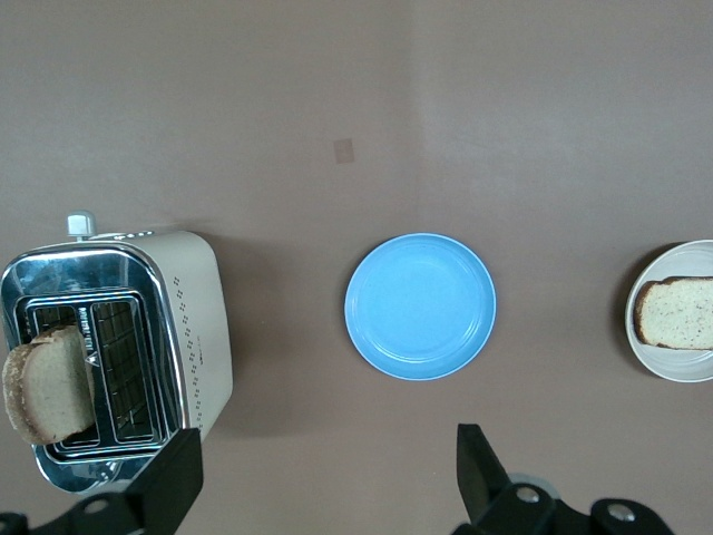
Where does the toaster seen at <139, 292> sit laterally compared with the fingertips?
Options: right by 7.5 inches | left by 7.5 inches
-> left by 7.5 inches
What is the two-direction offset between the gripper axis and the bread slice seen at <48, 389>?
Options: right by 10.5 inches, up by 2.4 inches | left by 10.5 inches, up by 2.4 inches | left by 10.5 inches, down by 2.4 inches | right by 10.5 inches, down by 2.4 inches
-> left by 10.5 inches, down by 2.4 inches
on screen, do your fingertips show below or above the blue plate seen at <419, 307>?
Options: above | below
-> below
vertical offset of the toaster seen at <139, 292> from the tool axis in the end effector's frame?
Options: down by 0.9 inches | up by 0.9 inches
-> up by 0.9 inches
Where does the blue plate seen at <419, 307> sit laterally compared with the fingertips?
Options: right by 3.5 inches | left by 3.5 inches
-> right by 3.5 inches
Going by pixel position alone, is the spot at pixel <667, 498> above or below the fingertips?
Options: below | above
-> below
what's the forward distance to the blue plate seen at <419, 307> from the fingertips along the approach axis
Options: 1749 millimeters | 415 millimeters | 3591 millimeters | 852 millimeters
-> 415 millimeters
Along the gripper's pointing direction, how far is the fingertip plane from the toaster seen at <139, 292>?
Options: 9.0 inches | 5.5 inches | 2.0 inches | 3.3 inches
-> 9.0 inches
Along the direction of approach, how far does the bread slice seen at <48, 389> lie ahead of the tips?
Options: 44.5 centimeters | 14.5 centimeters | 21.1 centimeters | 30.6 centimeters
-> 21.1 centimeters
